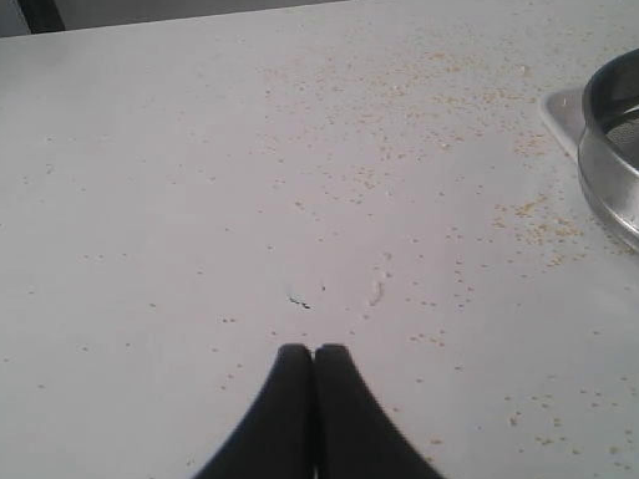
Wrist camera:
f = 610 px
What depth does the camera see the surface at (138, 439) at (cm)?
28.4 cm

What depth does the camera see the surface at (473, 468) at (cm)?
25.9 cm

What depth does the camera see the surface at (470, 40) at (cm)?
57.4 cm

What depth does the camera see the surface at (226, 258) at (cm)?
37.6 cm

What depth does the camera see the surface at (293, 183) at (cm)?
42.9 cm

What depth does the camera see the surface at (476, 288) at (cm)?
33.8 cm

